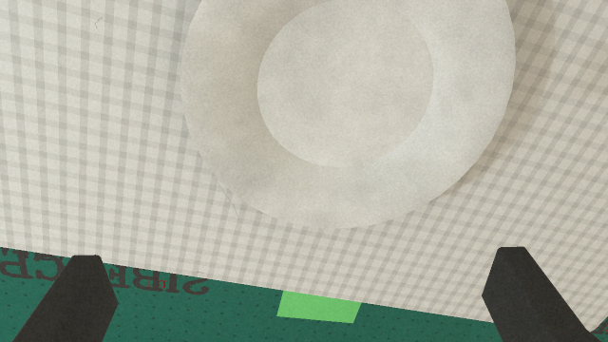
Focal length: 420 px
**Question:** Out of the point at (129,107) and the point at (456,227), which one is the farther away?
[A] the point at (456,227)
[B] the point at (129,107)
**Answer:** A

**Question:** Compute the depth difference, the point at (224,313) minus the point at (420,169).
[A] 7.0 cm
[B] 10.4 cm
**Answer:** A

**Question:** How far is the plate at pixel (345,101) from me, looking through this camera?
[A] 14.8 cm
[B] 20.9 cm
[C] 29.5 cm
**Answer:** B

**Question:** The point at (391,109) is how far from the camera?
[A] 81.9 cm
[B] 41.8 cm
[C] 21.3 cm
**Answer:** C

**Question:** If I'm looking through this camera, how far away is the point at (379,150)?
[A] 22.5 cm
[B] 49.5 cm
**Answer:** A

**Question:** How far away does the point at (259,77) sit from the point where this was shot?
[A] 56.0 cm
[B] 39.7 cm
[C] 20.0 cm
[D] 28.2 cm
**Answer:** C

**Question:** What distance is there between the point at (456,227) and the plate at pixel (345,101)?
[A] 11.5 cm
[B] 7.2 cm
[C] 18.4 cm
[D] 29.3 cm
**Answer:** A

